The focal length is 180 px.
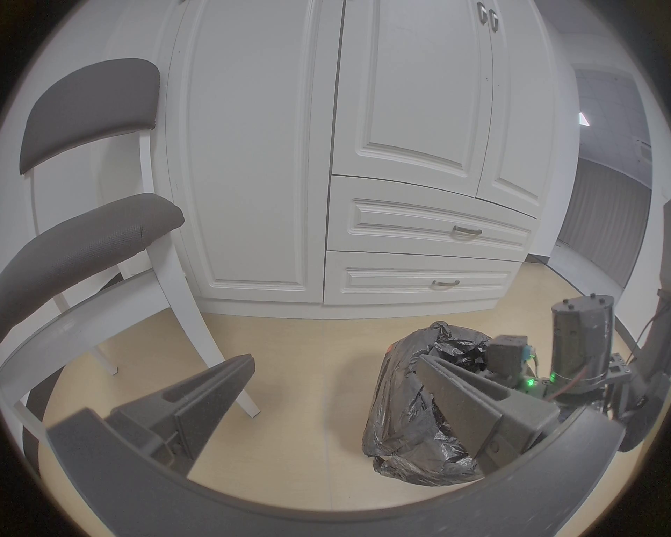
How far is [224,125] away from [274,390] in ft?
2.025

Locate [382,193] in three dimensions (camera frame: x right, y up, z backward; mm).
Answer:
(108, 174, -389)

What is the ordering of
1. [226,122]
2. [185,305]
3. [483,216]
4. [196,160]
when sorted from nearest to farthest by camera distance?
1. [185,305]
2. [226,122]
3. [196,160]
4. [483,216]

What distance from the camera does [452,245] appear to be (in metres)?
0.471

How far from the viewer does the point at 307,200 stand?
389 millimetres

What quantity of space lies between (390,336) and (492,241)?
46.3 cm

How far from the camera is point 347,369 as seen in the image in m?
0.452

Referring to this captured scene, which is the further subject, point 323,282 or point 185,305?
point 323,282

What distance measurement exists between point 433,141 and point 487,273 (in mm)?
504

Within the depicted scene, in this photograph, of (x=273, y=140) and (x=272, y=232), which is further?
(x=272, y=232)

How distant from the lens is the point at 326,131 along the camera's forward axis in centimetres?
31.5

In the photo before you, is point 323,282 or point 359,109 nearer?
point 359,109

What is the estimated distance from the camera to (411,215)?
420 mm

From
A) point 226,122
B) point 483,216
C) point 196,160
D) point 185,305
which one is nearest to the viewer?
point 185,305

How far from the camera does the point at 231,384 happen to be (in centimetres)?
6.8

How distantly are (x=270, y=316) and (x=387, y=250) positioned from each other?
1.397 feet

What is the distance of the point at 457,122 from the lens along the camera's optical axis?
0.302m

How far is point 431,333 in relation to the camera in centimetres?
24.9

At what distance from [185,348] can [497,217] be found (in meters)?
1.040

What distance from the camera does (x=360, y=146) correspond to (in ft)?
1.098

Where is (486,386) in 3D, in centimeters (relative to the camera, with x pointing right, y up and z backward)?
(5.5, -4.3, -4.6)

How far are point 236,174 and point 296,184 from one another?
13.8cm

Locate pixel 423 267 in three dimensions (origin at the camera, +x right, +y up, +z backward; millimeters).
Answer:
(262, 6, -508)
